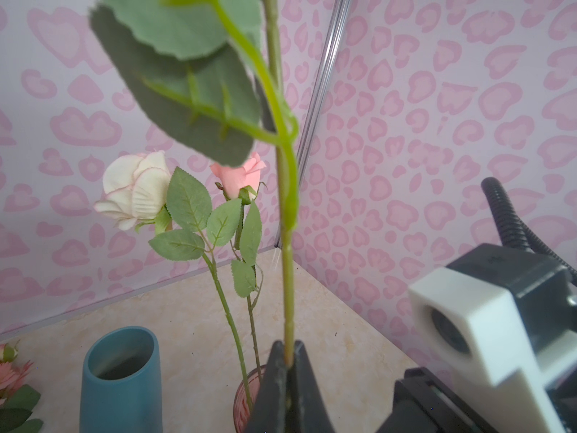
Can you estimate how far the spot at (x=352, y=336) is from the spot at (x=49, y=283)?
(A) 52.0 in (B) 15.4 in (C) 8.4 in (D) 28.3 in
D
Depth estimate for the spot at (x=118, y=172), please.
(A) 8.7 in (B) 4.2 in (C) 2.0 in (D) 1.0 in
A
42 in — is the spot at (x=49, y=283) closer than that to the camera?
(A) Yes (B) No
A
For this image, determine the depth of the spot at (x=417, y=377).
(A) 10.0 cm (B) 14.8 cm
B
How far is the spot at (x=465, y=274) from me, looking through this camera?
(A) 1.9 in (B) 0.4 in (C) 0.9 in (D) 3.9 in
D
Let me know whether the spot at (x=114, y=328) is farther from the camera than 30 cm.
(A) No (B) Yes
B
